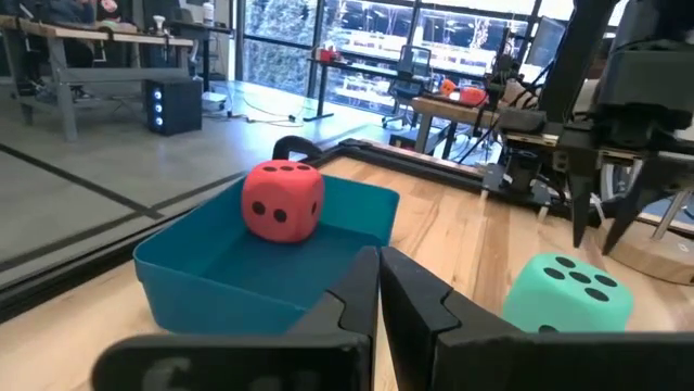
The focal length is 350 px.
which one closer to camera, the red die at (283,186) or the turquoise die at (567,298)? Answer: Going with the turquoise die.
Edge to edge, how wide is the red die at (283,186)? Answer: 0.097 m, roughly.
